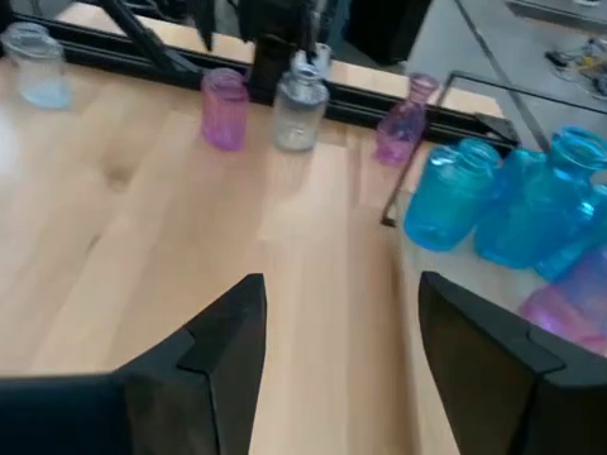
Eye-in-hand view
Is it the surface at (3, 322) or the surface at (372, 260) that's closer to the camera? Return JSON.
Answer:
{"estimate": "surface at (3, 322)"}
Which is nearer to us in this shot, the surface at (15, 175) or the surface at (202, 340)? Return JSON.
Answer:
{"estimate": "surface at (202, 340)"}
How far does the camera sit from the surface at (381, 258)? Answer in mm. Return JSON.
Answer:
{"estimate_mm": 425}
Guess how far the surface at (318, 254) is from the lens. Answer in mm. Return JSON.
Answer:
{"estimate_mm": 411}
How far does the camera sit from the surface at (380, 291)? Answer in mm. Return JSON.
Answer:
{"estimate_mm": 396}
